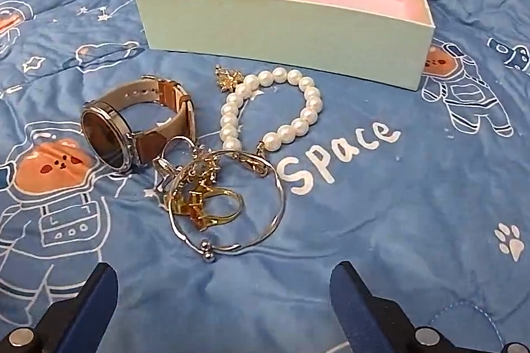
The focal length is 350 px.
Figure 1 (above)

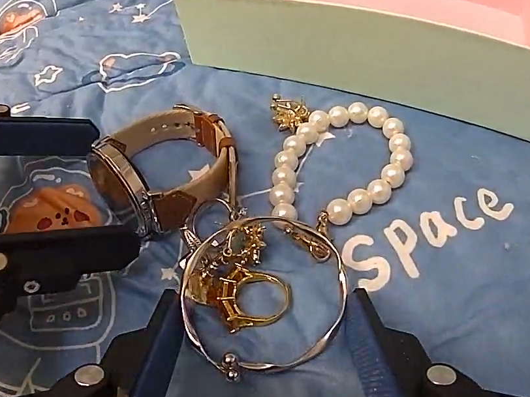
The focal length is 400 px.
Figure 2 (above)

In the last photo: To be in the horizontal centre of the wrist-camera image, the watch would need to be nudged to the right.
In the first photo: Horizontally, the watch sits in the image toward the left.
